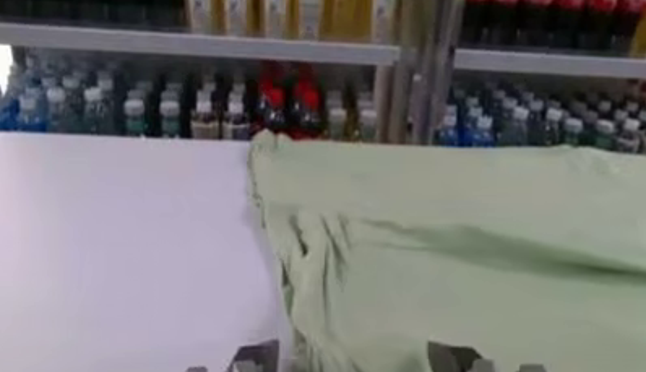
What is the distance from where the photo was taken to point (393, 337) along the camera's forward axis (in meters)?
0.247

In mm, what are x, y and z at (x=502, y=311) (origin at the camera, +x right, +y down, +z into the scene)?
(92, 64, 270)

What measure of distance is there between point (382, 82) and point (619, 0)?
0.524m

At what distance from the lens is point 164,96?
1.169m

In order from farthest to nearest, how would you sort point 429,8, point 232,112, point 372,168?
point 232,112
point 429,8
point 372,168

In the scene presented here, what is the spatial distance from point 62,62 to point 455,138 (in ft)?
3.060

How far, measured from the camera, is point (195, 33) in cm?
108.4

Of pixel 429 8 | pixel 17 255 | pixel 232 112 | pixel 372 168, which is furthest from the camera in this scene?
pixel 232 112

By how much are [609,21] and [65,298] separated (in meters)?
1.235

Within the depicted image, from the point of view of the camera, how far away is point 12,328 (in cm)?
23.4

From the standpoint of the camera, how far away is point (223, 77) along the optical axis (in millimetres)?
1303

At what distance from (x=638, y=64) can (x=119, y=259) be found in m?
1.220

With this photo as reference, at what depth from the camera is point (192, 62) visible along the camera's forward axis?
4.322 ft

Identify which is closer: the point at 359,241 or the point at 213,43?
the point at 359,241

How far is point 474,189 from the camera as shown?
0.385 meters

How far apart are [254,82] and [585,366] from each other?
3.717ft

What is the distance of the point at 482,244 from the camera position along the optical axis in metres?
0.316

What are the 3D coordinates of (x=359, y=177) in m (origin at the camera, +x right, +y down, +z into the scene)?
(0.027, -0.005, 0.390)

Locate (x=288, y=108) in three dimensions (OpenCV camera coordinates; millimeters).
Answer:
(-76, -169, 1192)

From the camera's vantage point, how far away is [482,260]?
0.310m

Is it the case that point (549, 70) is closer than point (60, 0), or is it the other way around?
point (60, 0)

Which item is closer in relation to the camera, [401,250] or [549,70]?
[401,250]

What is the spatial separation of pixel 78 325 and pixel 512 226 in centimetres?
25.7
